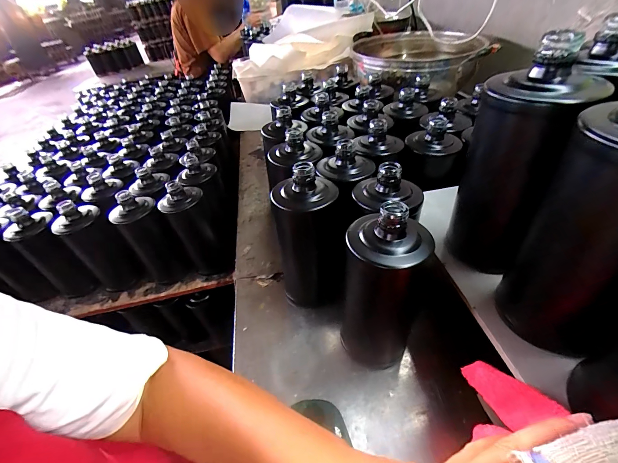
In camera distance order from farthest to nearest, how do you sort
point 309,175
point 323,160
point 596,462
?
point 323,160 > point 309,175 > point 596,462

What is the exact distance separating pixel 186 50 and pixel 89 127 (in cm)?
94.1

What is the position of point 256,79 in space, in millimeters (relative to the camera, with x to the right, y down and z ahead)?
(-158, -459, 907)

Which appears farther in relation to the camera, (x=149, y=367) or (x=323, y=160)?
(x=323, y=160)

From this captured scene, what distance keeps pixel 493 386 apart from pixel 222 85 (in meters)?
1.091

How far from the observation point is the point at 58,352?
0.203 meters

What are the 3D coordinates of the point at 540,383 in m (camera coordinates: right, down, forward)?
(0.172, 0.113, 0.222)

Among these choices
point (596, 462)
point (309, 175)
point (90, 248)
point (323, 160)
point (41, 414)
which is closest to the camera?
point (596, 462)

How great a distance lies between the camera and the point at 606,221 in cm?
18.2

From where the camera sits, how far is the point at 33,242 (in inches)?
25.13

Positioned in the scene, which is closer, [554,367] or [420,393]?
[554,367]

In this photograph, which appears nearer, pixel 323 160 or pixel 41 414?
pixel 41 414

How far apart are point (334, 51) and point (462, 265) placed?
785mm

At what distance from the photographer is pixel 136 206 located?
52.9 cm

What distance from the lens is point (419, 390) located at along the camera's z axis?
335 millimetres

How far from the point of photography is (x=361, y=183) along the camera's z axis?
36.2 cm

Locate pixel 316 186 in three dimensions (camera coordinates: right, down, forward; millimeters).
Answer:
(8, -51, 342)

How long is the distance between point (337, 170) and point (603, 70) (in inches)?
9.97

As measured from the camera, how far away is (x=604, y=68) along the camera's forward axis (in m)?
0.248

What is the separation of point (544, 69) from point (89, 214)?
2.190ft

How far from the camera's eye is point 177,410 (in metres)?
0.226

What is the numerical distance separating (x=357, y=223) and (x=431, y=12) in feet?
3.195

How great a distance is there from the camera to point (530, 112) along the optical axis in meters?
0.221
